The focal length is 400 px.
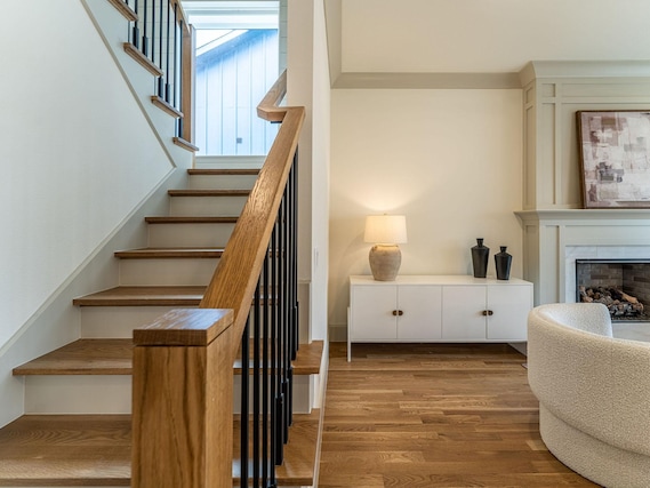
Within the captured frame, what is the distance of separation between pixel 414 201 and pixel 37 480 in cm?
351

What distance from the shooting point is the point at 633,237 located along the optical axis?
142 inches

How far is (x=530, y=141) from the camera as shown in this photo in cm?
381

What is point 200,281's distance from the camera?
2.02 meters

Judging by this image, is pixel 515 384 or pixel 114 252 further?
pixel 515 384

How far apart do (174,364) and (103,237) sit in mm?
1731

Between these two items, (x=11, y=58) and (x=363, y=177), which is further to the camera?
(x=363, y=177)

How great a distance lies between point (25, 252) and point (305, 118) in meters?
1.17

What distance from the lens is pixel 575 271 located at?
3653mm

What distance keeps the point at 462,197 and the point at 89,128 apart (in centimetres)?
323

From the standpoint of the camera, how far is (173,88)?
3.09 m

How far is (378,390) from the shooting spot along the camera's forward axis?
2749mm

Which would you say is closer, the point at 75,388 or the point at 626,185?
the point at 75,388

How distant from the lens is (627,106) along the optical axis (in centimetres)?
369

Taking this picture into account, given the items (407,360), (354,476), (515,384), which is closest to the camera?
(354,476)

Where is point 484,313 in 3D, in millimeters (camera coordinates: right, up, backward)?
(1361, -594, -3419)

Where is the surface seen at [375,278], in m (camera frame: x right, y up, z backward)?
(0.45, -0.31, -3.60)

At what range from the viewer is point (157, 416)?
49 cm

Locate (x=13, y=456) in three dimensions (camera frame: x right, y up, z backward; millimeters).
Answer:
(-898, -612, -1136)

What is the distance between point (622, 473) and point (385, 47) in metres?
3.24

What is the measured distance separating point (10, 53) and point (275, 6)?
3.47 metres

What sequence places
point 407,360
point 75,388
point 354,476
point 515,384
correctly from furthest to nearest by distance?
point 407,360 → point 515,384 → point 354,476 → point 75,388

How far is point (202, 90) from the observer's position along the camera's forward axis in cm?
431
